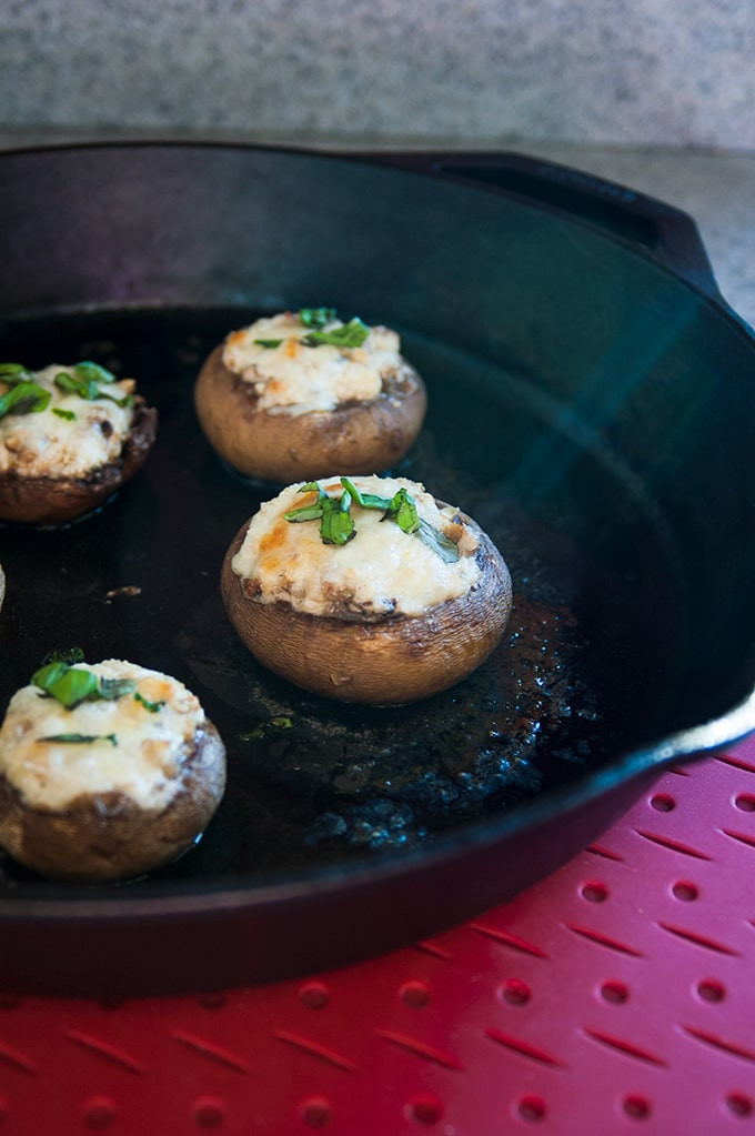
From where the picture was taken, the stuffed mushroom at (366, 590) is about twenty-eight centimetres away.
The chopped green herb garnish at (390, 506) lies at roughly twenty-nine centimetres from the camera.
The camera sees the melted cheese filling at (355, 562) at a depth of twenty-eight centimetres.
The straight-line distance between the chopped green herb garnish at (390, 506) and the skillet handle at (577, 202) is twelve centimetres.
